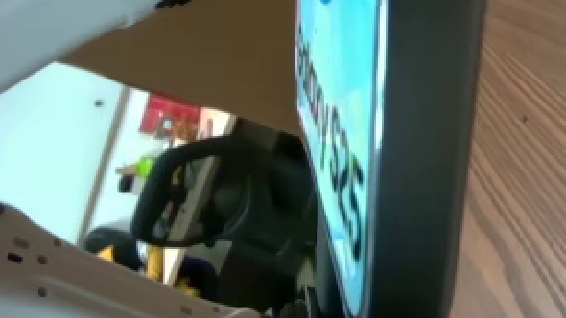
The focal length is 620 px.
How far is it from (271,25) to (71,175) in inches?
69.40

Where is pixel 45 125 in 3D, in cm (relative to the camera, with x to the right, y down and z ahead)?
(-85.3, -12.7, 233.1)

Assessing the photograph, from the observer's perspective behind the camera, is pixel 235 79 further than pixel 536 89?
Yes

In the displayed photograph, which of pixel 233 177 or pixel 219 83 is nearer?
pixel 219 83

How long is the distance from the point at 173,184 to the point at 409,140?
6.918ft

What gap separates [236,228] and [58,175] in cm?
83.8

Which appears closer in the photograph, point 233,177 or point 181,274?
point 233,177

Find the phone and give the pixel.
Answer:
[392, 48]

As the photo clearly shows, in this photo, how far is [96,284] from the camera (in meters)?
0.364

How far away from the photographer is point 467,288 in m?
0.488

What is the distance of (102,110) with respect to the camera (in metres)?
2.338

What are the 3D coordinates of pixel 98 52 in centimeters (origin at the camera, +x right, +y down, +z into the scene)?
(-23.4, -13.8, 81.5)

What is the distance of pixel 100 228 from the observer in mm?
2443

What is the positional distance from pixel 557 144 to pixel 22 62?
1.122 feet

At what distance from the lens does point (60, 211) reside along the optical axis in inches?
96.60

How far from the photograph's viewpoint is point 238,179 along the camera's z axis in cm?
199.0

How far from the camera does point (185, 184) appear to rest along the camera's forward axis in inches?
82.27

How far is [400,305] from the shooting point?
5.1 centimetres
